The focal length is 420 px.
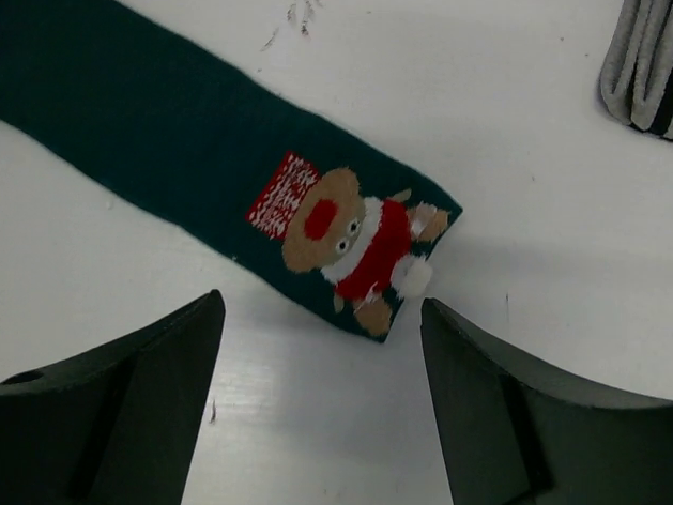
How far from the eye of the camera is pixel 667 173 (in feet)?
0.732

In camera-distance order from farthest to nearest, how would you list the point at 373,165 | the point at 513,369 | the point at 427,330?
the point at 373,165, the point at 427,330, the point at 513,369

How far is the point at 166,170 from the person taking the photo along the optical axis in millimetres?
209

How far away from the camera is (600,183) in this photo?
22.2 cm

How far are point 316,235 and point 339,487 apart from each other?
0.442ft

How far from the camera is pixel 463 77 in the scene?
0.723 feet

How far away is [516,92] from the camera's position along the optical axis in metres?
0.221

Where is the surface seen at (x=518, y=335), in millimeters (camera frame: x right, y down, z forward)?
(97, 44, 222)

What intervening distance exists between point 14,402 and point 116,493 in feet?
0.125

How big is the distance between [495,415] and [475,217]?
15.6 centimetres

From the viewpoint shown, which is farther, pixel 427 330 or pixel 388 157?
pixel 388 157

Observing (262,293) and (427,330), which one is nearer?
(427,330)

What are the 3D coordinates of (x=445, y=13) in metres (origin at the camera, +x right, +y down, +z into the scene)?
(0.058, -0.126, 0.220)

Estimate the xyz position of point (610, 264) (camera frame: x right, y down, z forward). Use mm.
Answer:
(148, 7, 223)

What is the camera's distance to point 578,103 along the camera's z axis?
0.222 meters

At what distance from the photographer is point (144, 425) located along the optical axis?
9.2 cm

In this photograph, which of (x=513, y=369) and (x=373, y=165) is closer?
(x=513, y=369)

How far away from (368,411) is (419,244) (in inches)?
3.74

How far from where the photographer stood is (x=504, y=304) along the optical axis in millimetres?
222

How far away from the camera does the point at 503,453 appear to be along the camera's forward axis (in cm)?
7.6

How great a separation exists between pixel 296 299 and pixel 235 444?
0.279 feet

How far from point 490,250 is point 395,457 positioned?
121 mm

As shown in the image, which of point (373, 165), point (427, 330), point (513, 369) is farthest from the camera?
point (373, 165)
